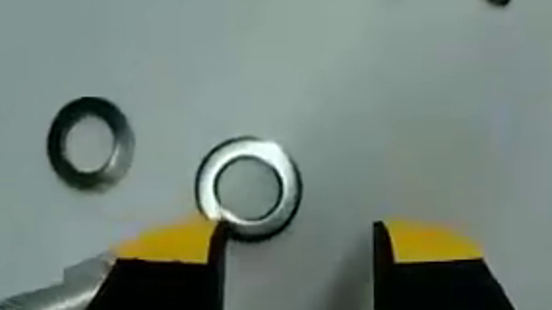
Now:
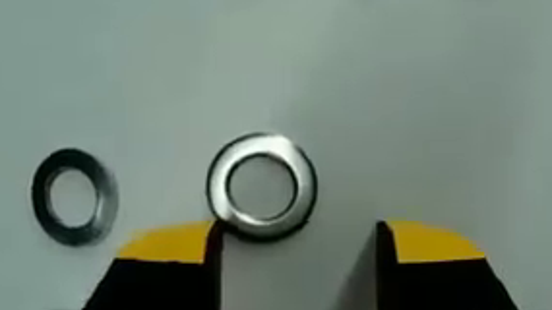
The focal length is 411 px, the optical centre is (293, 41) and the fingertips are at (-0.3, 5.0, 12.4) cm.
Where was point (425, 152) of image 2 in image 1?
[424, 156]
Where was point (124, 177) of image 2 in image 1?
[140, 132]
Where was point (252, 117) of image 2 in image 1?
[259, 114]
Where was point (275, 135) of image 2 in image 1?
[267, 141]
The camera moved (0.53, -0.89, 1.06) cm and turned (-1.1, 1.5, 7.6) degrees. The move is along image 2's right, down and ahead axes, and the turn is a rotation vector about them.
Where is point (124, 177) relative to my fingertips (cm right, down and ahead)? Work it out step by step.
Same point in image 1: (140, 132)
Lens distortion: too large to triangulate
Depth by eye ≈ 13.2 cm
Right of the camera ≈ -6.0 cm
Down from the camera ≈ 4.8 cm
Offset = (right, down, depth) - fingertips = (-6.0, 4.8, 13.2) - (-0.3, 5.0, 12.4) = (-5.7, -0.2, 0.8) cm
Between the fingers? no
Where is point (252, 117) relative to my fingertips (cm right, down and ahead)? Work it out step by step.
Same point in image 1: (259, 114)
Lens distortion: small
With the camera's turn undone = (259, 114) rotated by (1.1, -1.5, -7.6) degrees = (258, 111)
Parallax in x = 258 - 252 = 6 px, too small to triangulate
Depth by eye ≈ 14.3 cm
Right of the camera = (x - centre x) × depth / focal length = (252 - 293) × 14.3 / 411 = -1.4 cm
Down from the camera = (y - centre y) × depth / focal length = (117 - 41) × 14.3 / 411 = 2.6 cm
Offset = (right, down, depth) - fingertips = (-1.4, 2.6, 14.3) - (-0.3, 5.0, 12.4) = (-1.1, -2.4, 1.9) cm
Between the fingers? no
